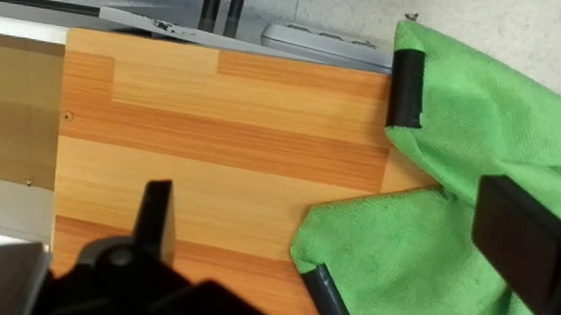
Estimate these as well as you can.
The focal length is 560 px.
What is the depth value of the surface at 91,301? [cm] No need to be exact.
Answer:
The depth is 11cm.
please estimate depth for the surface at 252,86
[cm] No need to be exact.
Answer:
Maybe 37cm.
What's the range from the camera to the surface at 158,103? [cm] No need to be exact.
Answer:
It's roughly 38cm from the lens.
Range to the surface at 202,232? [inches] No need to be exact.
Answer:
It's roughly 16in from the lens.
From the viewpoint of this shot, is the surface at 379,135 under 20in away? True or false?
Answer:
True.
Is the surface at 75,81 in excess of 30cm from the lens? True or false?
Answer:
True.
